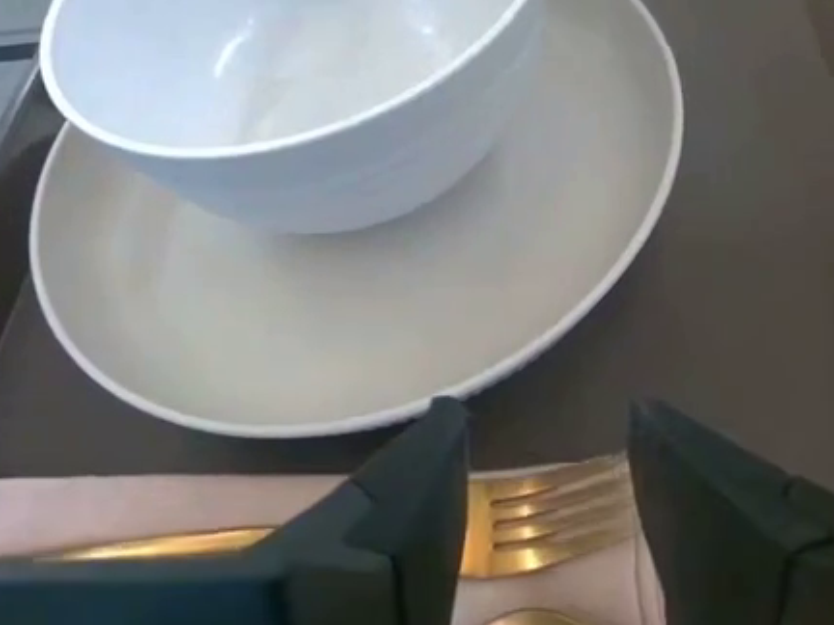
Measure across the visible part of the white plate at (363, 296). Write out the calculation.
Physical size ≈ 19.5 cm
Edges: (52, 328), (681, 141)
Size in pixels = √((681 - 52)² + (328 - 141)²) = 656 px
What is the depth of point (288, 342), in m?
0.199
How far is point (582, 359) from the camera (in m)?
0.193
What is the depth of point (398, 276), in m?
0.211
